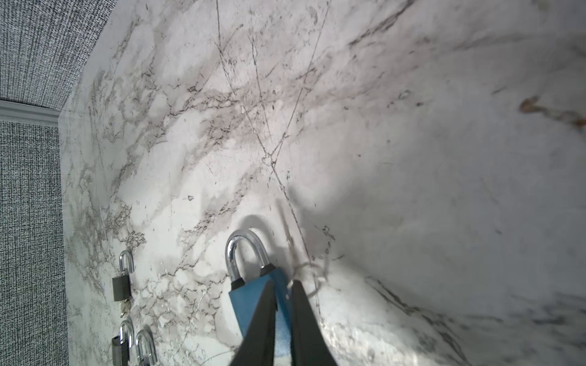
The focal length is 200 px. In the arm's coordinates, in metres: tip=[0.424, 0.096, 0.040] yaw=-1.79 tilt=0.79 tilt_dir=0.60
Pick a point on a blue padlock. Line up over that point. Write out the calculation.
Blue padlock: at (245, 294)
Where the gripper would land: (310, 272)
Offset right in the picture ≈ -0.036 m
Offset up in the picture ≈ -0.015 m
Picture right, in the arm's axes = (cos(yaw), sin(yaw)) = (cos(-1.79), sin(-1.79)) = (-0.217, -0.976)
Picture up, in the arm's axes = (-sin(yaw), cos(yaw)) = (0.976, -0.217)
Move = offset right × picture right + offset up × picture up = -0.036 × (-0.217, -0.976) + (-0.015) × (0.976, -0.217) = (-0.007, 0.038) m
Goal = tip + move = (0.424, 0.096) + (-0.007, 0.038) = (0.417, 0.134) m
Distance to move = √((-0.007)² + 0.038²) = 0.039 m
Lined up before the move (within 0.02 m)? 0.039 ≥ 0.02, so no
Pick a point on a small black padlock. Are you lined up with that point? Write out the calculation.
Small black padlock: at (121, 282)
Where the gripper would land: (310, 272)
Offset right in the picture ≈ -0.278 m
Offset up in the picture ≈ -0.075 m
Picture right, in the arm's axes = (cos(yaw), sin(yaw)) = (cos(-1.79), sin(-1.79)) = (-0.217, -0.976)
Picture up, in the arm's axes = (-sin(yaw), cos(yaw)) = (0.976, -0.217)
Move = offset right × picture right + offset up × picture up = -0.278 × (-0.217, -0.976) + (-0.075) × (0.976, -0.217) = (-0.013, 0.288) m
Goal = tip + move = (0.424, 0.096) + (-0.013, 0.288) = (0.411, 0.384) m
Distance to move = √((-0.013)² + 0.288²) = 0.288 m
Lined up (within 0.02 m)? 0.288 ≥ 0.02, so no
